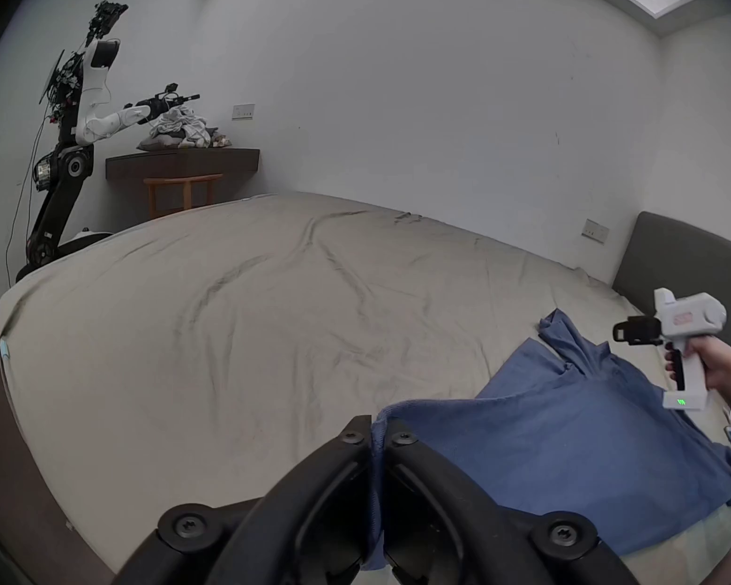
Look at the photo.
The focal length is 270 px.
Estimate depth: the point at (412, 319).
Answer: 16.6 inches
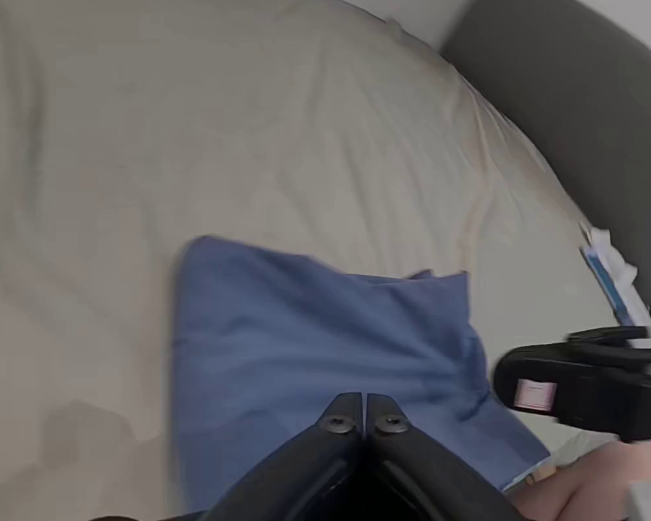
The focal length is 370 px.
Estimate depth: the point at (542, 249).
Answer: 22.2 inches
